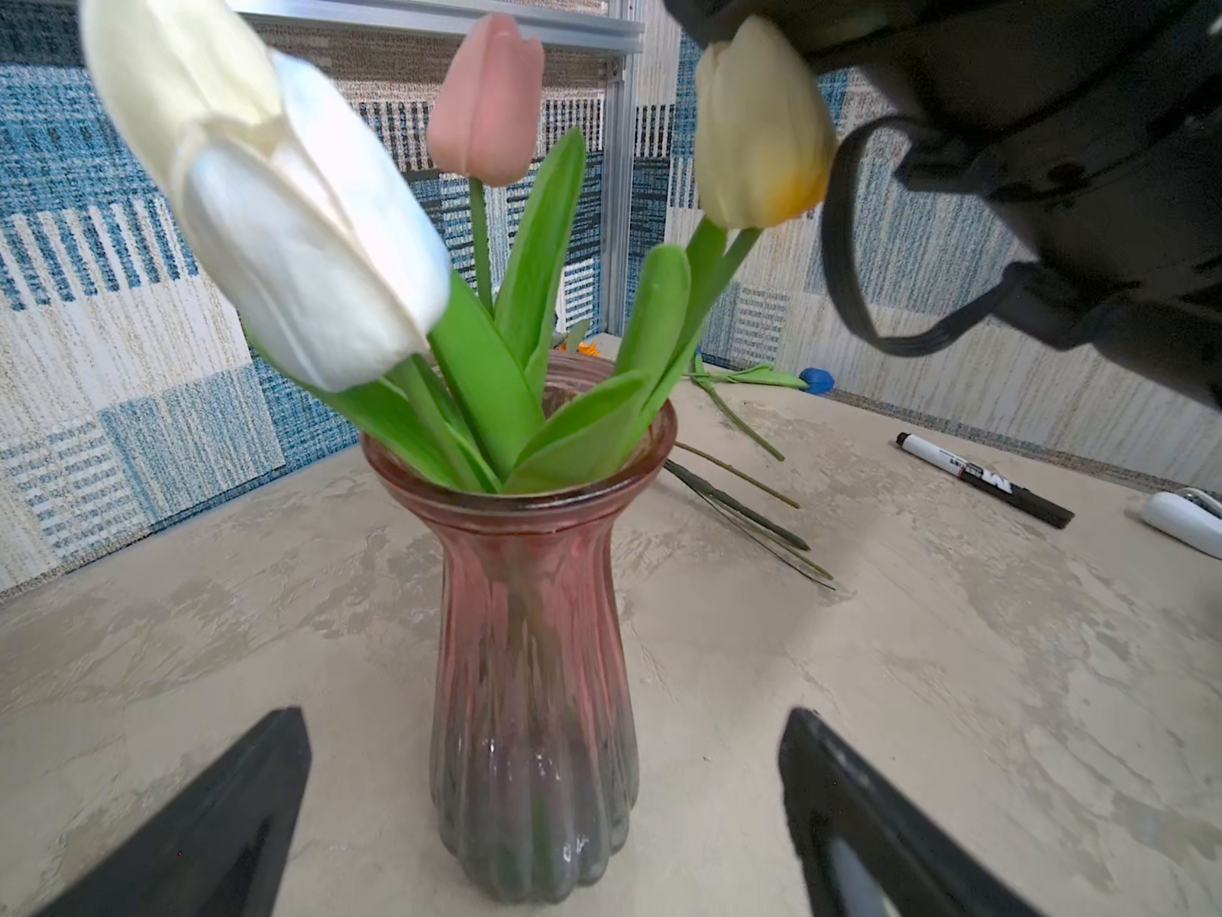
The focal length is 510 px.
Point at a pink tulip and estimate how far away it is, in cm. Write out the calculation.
Pixel: (488, 101)
Opposite edges: (444, 82), (539, 114)
Apparent span = √((539 - 444)² + (114 - 82)²) = 100 px
Actual span ≈ 3.0 cm
Depth = focal length × actual span / apparent span = 510 × 3.0 / 100 = 15.3 cm
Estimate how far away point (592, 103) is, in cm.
72.7
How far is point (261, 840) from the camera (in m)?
0.083
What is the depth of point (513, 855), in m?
0.213
